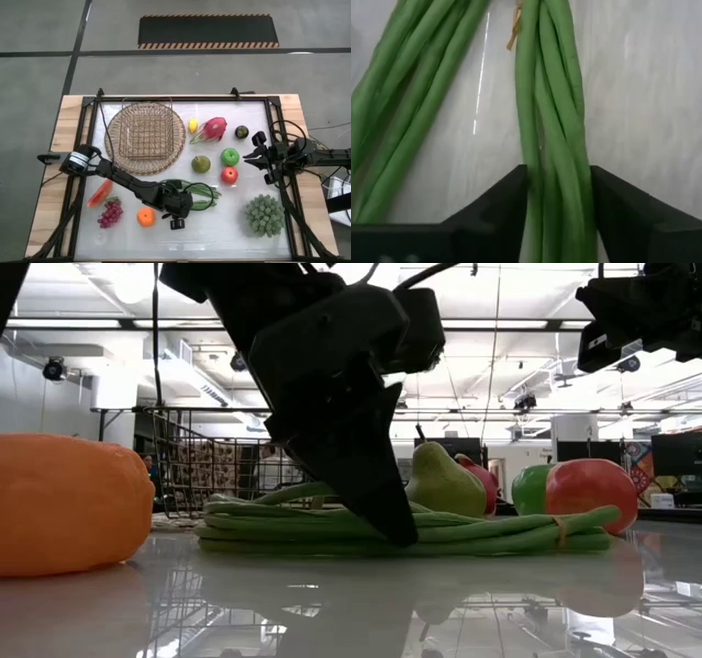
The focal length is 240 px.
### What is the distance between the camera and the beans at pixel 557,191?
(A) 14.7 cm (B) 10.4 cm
B

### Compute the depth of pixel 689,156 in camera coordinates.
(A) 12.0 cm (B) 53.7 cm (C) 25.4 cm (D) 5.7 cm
A

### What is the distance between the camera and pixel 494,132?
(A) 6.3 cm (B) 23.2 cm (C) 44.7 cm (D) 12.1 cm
D

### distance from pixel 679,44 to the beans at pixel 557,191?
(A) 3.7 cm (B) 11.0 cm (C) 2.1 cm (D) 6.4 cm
B

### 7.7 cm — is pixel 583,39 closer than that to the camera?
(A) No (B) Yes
A

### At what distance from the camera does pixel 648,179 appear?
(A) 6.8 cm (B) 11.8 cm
B

